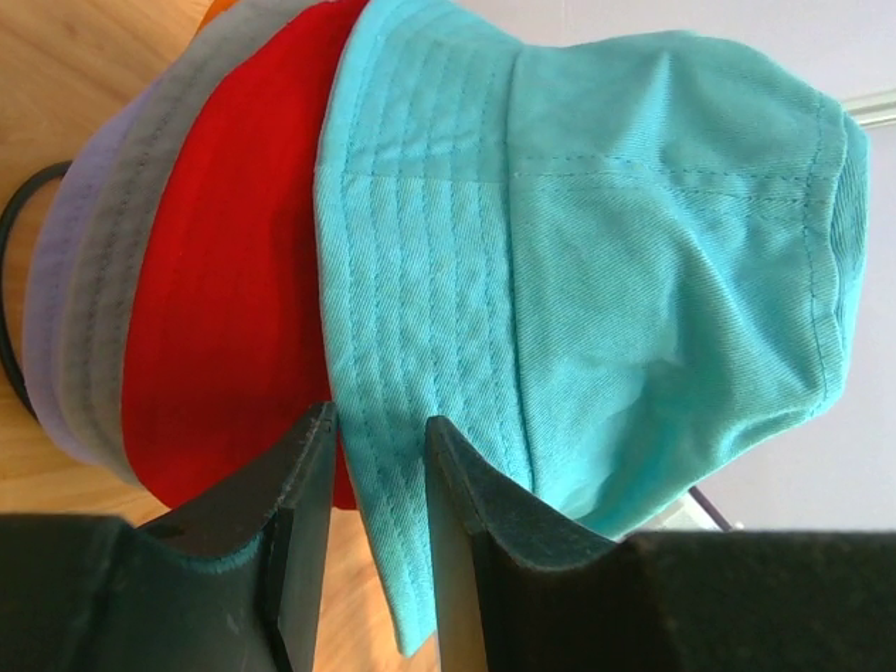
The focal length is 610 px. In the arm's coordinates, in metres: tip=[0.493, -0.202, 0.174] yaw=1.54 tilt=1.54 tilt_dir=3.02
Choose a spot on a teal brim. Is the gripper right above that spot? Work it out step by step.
Teal brim: at (394, 468)
Going straight down, the gripper lands at: (379, 422)
Offset right in the picture ≈ 0.001 m
Offset up in the picture ≈ -0.012 m
Picture right, in the arm's axes = (cos(yaw), sin(yaw)) = (cos(1.54), sin(1.54)) = (0.031, 1.000)
Picture up, in the arm's axes = (-sin(yaw), cos(yaw)) = (-1.000, 0.031)
Move = offset right · picture right + offset up · picture up = 0.001 · (0.031, 1.000) + (-0.012) · (-1.000, 0.031) = (0.012, 0.001) m
Goal = tip + move = (0.493, -0.202) + (0.012, 0.001) = (0.505, -0.201) m
Length of the move = √(0.012² + 0.001²) = 0.012 m
Lined up (within 0.02 m)? 0.012 < 0.02, so yes
